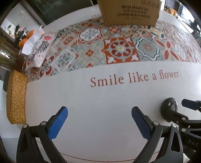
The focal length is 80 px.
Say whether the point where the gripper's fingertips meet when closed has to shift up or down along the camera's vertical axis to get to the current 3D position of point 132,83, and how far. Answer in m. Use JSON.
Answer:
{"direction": "up", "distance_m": 0.040}

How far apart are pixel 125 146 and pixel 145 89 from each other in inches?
5.96

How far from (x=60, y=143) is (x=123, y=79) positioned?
0.268 meters

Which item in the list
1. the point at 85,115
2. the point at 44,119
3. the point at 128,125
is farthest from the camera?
the point at 44,119

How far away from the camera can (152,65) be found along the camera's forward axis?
17.2 centimetres

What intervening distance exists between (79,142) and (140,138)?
0.157 meters

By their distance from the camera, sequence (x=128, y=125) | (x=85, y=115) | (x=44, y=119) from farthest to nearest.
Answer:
(x=44, y=119) > (x=85, y=115) > (x=128, y=125)

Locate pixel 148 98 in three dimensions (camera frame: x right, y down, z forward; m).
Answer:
(0.117, 0.032, 0.156)

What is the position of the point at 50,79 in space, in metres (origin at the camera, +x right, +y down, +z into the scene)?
(-0.166, -0.020, 0.227)

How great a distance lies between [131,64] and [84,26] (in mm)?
267

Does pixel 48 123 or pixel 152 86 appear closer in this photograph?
pixel 48 123

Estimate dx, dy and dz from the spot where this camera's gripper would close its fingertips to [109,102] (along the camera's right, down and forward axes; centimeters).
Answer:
(2.2, 0.6, 4.3)

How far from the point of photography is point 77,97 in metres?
0.192

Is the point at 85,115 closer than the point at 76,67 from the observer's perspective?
Yes

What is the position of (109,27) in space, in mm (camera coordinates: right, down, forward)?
(39, -228, 237)

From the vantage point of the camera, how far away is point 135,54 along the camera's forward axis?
7.45 inches

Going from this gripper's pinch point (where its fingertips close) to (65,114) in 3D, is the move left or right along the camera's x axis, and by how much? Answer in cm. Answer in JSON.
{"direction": "left", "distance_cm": 5.0}

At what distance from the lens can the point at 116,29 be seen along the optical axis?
8.95 inches

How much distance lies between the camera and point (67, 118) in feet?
0.601

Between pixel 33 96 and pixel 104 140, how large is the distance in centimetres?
31.0

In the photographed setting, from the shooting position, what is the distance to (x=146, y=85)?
0.164 m

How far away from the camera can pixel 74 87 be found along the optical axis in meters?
0.200

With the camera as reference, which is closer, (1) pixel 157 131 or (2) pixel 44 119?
(1) pixel 157 131

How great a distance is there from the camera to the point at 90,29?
0.252 metres

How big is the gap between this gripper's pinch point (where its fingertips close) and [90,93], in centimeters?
6.2

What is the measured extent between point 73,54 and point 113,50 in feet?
0.420

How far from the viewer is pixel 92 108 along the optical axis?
0.582 ft
